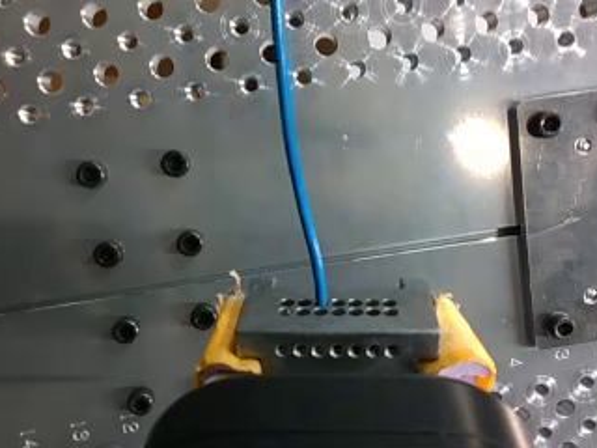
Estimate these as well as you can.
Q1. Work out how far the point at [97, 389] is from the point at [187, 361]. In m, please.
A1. Close to 0.037 metres.

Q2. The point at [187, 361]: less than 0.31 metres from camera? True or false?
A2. true

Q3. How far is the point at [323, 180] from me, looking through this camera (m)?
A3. About 0.216 metres.

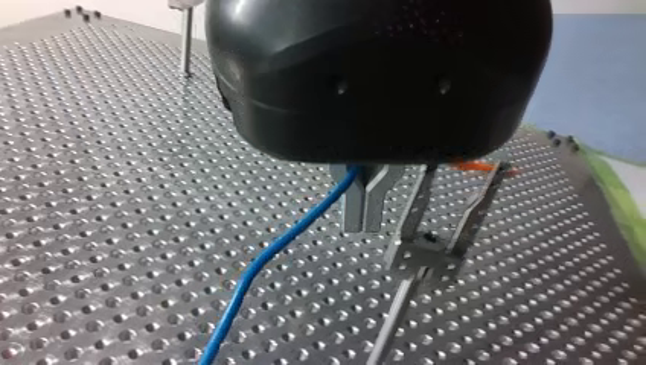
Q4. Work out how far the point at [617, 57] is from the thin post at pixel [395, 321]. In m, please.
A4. Close to 0.875 metres.

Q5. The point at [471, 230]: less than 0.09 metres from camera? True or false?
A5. false

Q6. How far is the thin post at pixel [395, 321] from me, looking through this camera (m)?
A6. About 0.226 metres.

